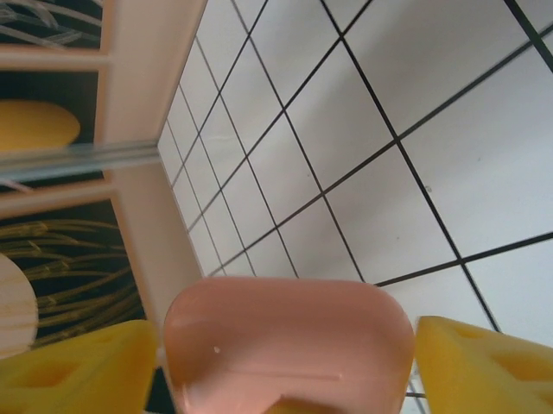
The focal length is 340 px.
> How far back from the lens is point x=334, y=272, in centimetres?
35.3 centimetres
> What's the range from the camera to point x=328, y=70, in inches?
11.8 inches
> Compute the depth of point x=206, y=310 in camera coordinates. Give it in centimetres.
8.3 centimetres
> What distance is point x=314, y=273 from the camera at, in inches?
15.0 inches
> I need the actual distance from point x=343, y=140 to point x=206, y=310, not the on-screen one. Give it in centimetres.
25.0 centimetres
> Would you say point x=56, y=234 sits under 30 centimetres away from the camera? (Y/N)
N
